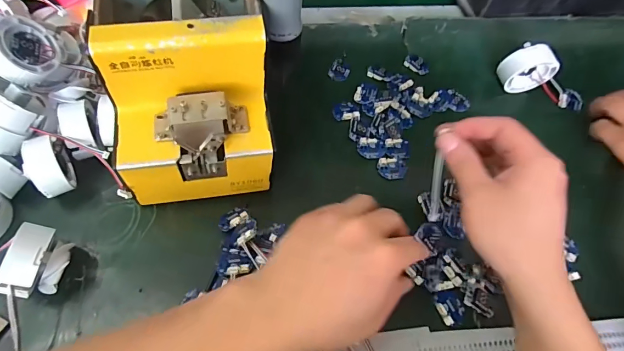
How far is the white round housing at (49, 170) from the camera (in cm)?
33.8
